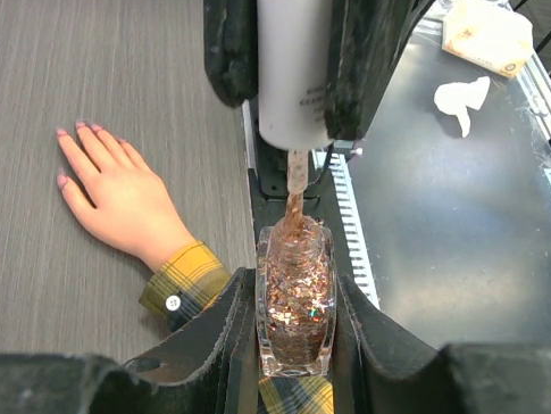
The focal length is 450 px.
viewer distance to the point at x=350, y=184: 54.9 centimetres
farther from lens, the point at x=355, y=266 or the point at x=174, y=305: The point at x=355, y=266
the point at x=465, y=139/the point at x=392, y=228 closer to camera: The point at x=392, y=228
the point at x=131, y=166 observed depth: 45.9 centimetres
